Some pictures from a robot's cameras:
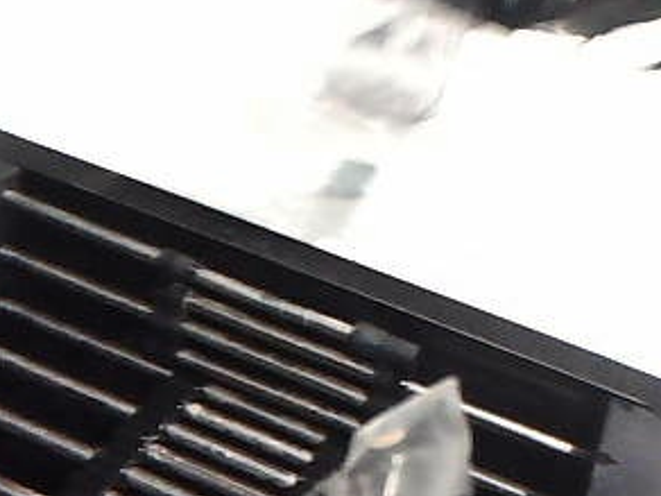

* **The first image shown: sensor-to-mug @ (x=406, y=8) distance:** 42 centimetres.
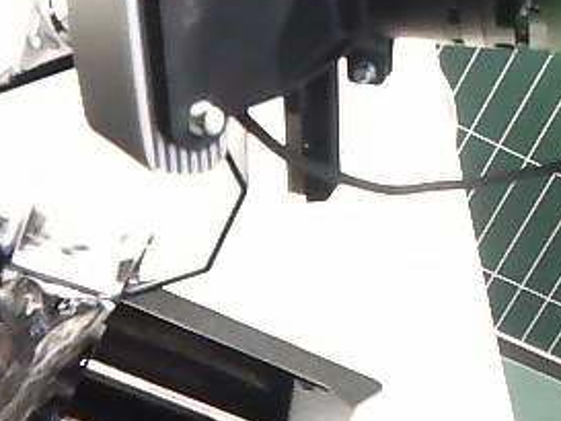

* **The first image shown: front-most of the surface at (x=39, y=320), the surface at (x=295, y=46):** The surface at (x=39, y=320).
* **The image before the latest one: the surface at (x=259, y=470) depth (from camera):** 47 centimetres.
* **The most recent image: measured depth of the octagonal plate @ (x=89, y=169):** 28 centimetres.
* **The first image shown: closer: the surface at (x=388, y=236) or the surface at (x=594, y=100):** The surface at (x=388, y=236).
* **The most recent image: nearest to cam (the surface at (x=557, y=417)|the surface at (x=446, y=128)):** The surface at (x=446, y=128).
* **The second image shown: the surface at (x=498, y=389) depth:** 52 centimetres.
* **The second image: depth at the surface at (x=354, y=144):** 75 centimetres.
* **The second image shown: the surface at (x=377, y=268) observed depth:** 59 centimetres.
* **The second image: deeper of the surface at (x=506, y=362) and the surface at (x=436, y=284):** The surface at (x=506, y=362).
